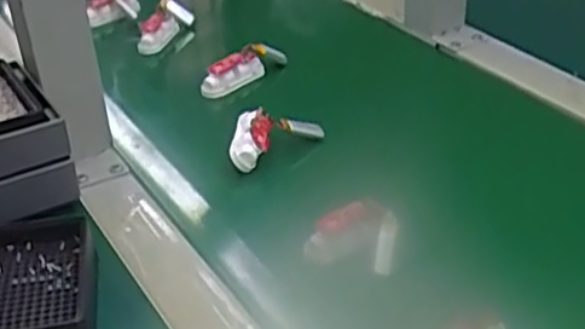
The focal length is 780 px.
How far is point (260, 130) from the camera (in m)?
0.543
